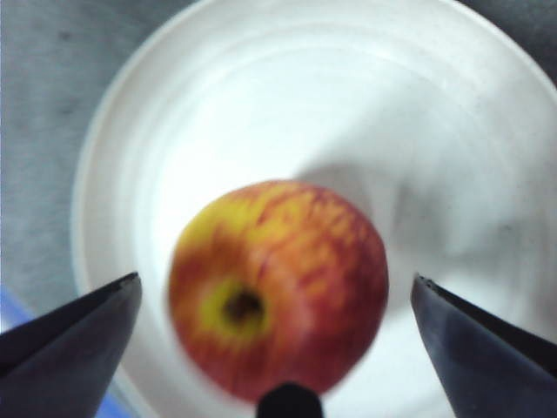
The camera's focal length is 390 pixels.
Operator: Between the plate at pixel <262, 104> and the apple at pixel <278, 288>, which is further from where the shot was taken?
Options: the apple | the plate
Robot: the plate
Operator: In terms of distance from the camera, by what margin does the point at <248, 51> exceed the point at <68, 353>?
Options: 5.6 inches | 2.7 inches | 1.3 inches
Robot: 2.7 inches
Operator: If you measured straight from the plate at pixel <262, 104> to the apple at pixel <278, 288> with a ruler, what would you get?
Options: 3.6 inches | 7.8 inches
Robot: 3.6 inches
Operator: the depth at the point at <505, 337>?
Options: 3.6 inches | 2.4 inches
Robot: 3.6 inches
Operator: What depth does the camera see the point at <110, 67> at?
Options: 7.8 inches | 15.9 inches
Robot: 7.8 inches
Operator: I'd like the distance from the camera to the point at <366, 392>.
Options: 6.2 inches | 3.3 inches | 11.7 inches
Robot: 6.2 inches
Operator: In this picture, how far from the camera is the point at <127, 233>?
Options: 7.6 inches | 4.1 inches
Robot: 7.6 inches
